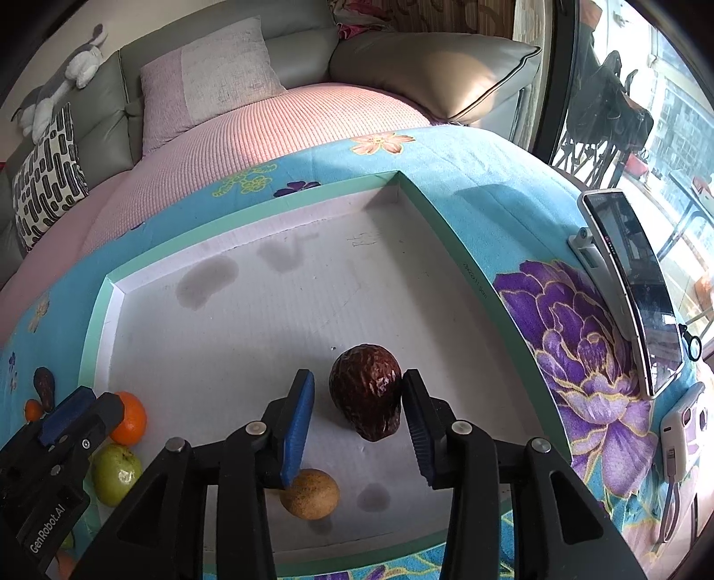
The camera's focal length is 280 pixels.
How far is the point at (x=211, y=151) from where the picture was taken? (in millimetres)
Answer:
352 mm
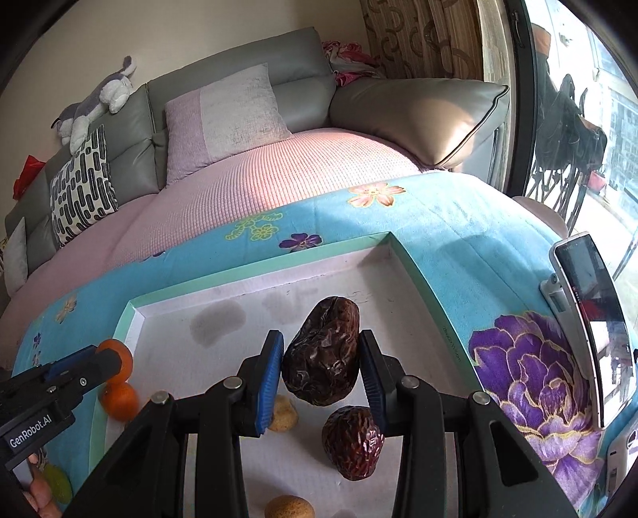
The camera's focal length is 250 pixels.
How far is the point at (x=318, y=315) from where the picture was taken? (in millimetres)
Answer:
121 mm
